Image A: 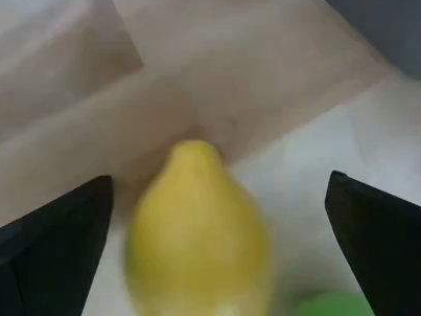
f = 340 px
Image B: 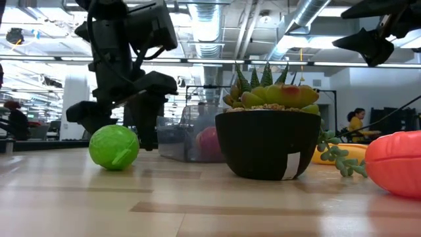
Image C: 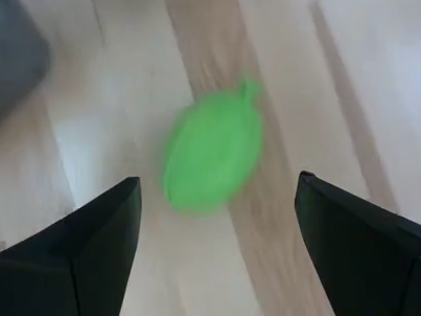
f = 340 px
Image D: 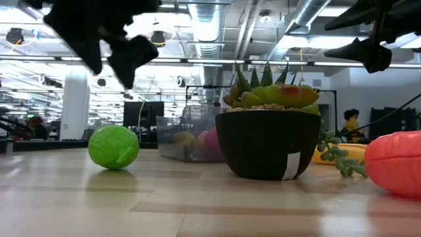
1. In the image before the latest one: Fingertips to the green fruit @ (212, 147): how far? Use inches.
2.1in
